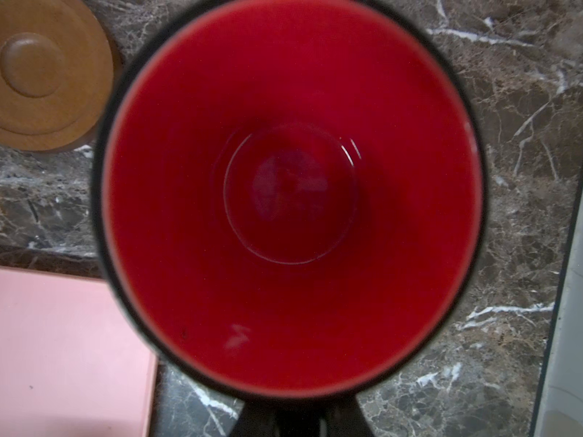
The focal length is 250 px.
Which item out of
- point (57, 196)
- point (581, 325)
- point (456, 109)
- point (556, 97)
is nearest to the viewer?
point (456, 109)

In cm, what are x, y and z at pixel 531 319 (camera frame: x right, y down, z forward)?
(22.9, 9.0, 22.5)

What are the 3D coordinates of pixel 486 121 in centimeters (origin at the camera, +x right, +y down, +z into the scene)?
(17.5, -8.1, 21.1)

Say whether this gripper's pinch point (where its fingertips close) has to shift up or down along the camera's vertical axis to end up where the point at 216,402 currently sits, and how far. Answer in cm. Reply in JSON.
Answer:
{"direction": "down", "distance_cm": 9.3}

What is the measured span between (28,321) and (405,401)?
0.310 meters

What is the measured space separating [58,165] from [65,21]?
3.66 inches

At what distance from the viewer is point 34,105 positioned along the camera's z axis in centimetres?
17.8

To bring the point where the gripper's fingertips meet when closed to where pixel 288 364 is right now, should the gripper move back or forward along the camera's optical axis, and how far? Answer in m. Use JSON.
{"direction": "back", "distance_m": 0.026}

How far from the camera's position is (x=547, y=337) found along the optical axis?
8.92 inches

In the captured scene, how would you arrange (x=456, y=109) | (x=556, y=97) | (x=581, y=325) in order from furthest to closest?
(x=581, y=325), (x=556, y=97), (x=456, y=109)

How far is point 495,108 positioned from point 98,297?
36.0cm

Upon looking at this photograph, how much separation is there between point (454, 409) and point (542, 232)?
175 mm

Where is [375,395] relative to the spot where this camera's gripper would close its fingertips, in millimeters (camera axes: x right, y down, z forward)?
(72, 97, 121)

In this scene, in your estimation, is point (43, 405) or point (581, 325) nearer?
point (43, 405)

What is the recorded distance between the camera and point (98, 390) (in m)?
0.196

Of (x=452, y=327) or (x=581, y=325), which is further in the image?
(x=581, y=325)

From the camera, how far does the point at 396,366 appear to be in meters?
0.060

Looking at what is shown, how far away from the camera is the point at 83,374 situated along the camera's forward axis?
0.638 feet

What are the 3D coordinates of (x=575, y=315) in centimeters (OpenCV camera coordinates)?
(29.2, 9.3, 24.0)

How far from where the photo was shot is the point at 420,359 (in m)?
0.218

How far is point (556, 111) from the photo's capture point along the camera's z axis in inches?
8.49

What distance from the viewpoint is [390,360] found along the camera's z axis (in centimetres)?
6.0

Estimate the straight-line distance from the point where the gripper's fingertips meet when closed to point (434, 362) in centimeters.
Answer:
19.3

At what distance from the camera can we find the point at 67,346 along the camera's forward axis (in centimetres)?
19.2

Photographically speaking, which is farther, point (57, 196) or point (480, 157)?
point (57, 196)

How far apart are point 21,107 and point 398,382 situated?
354mm

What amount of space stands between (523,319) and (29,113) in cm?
43.5
